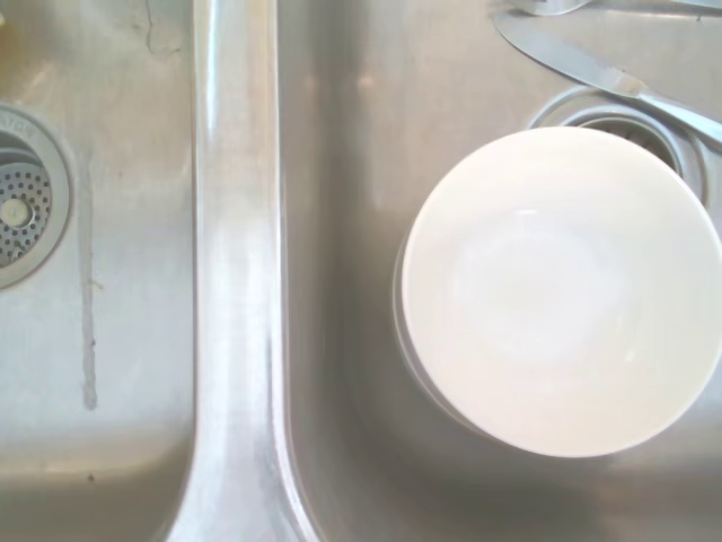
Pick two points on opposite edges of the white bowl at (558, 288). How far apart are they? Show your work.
True size: about 15.3 cm
Edge pixels: (560, 127), (560, 456)
Size in pixels = 456 - 127 = 329 px
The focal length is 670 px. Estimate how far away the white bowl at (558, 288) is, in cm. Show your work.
Depth = focal length * true size / size in pixels = 670 * 15.3 / 329 = 31.2 cm
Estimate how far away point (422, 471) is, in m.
0.41
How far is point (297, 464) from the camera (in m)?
0.22
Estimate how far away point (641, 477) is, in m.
0.41
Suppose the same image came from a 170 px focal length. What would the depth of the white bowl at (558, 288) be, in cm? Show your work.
Depth = focal length * true size / size in pixels = 170 * 15.3 / 329 = 7.9 cm
